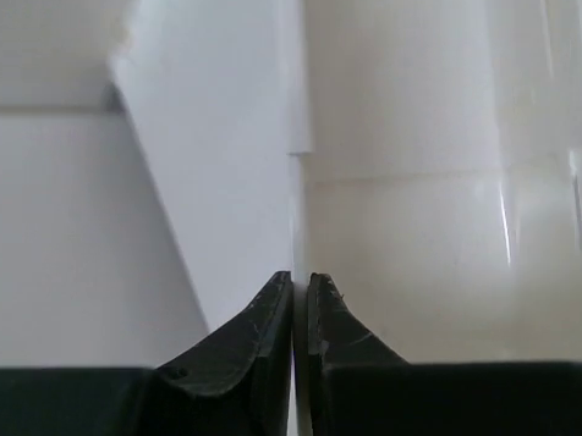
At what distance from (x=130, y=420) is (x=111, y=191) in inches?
24.47

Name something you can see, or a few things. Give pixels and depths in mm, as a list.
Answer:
- white tray [230, 176]: 400 mm

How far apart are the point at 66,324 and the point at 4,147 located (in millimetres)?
218

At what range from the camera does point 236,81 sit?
0.364 metres

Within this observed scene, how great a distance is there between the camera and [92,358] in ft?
1.722

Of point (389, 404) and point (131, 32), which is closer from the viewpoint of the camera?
point (389, 404)

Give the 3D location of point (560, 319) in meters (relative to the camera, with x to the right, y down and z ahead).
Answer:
(0.092, 0.034, 0.156)

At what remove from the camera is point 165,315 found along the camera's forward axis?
23.10 inches

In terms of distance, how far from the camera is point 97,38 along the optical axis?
540 millimetres

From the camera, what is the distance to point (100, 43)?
54.8 centimetres

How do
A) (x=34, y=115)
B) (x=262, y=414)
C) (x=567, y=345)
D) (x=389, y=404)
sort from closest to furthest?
(x=389, y=404) → (x=262, y=414) → (x=567, y=345) → (x=34, y=115)

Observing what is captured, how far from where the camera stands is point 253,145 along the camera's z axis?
0.365 metres

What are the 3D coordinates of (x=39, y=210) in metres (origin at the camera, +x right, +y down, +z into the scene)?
(-0.285, -0.008, 0.558)

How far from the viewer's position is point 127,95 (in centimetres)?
51.8

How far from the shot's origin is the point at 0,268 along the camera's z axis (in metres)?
0.514

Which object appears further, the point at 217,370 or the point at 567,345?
the point at 567,345

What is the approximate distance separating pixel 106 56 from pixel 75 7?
0.211 feet

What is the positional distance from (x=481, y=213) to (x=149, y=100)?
39.6 centimetres
